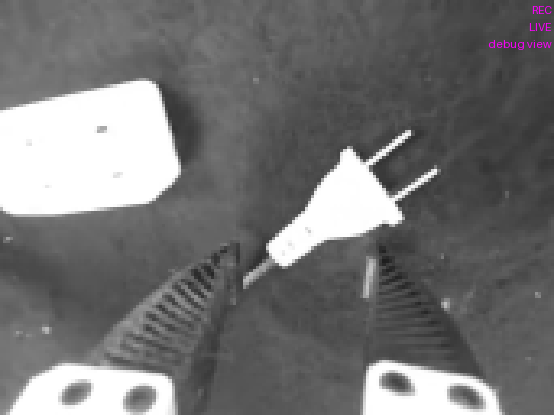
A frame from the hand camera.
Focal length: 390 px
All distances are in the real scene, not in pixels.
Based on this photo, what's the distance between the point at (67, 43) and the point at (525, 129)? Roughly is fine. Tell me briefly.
About 0.12 m.
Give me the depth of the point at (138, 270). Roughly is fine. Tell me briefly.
Maybe 0.14 m.
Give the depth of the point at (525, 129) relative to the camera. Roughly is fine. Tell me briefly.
Roughly 0.10 m.
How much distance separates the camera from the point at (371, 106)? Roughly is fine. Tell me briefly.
Around 0.10 m.
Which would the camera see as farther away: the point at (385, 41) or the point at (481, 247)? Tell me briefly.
Probably the point at (481, 247).
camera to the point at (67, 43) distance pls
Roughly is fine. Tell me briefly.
It's 0.11 m away.
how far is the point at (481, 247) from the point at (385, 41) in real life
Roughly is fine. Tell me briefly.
Around 0.07 m, point to point.
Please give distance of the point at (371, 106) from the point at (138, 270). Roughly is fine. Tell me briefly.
~0.09 m
